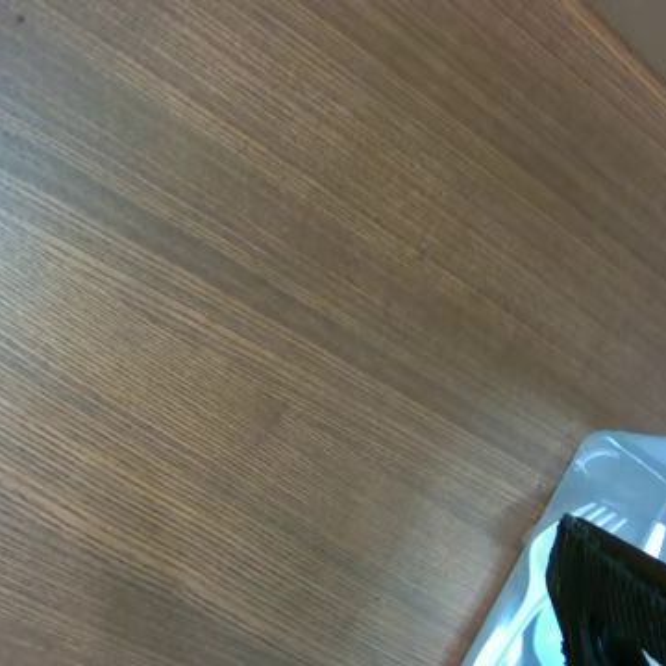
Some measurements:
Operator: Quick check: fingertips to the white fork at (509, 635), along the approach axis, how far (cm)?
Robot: 14.3 cm forward.
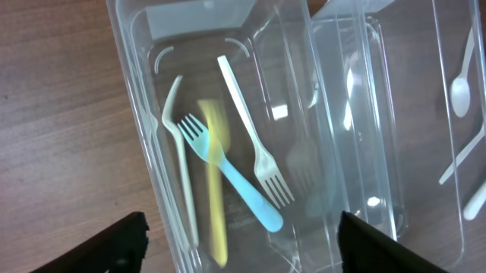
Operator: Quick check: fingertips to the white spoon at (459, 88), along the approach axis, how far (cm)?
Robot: 26.5 cm forward.
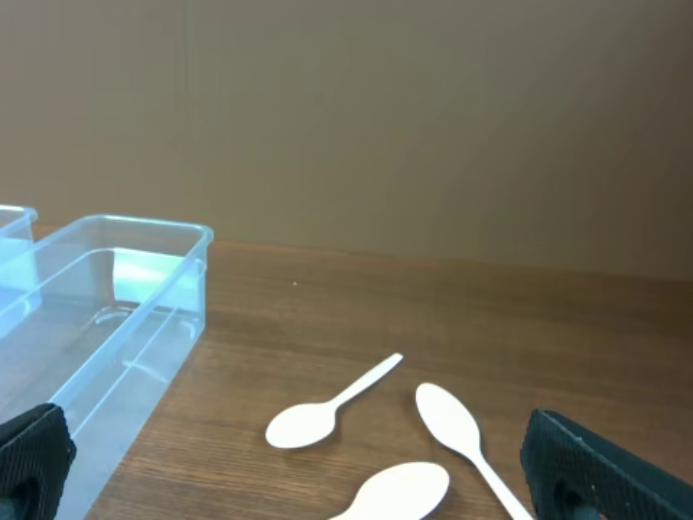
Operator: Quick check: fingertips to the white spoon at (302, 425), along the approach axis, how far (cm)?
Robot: 18.6 cm forward.
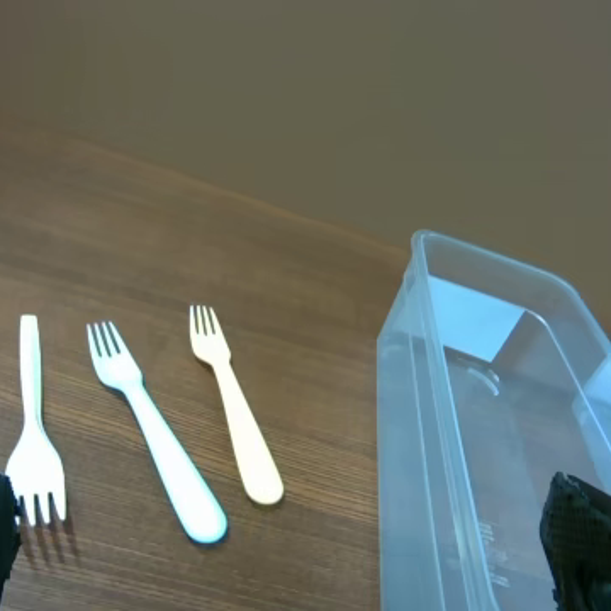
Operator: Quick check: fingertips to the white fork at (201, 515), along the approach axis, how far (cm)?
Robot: 12.8 cm forward.
